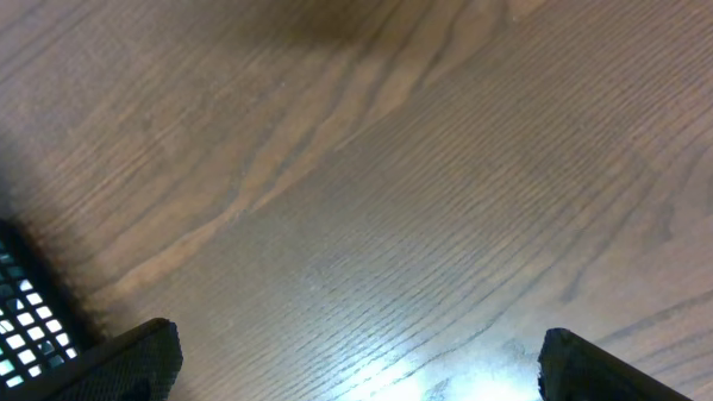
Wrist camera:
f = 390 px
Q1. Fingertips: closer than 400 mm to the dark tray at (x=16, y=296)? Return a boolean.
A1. true

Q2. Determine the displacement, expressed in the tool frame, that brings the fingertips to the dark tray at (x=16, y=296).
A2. 241 mm left, 95 mm down, 147 mm forward

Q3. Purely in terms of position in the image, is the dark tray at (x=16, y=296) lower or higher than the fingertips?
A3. higher

